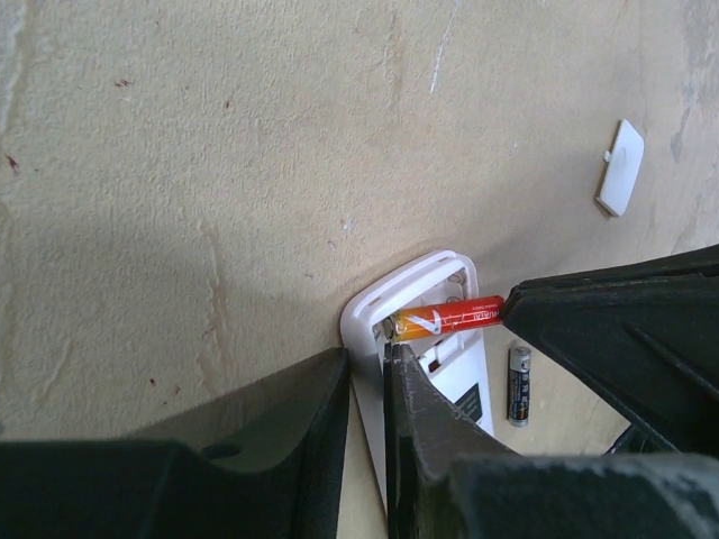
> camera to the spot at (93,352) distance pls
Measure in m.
0.104 metres
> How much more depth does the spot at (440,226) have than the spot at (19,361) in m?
0.076 metres
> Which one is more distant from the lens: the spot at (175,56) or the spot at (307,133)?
the spot at (307,133)
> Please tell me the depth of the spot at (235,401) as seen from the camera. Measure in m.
0.129 metres
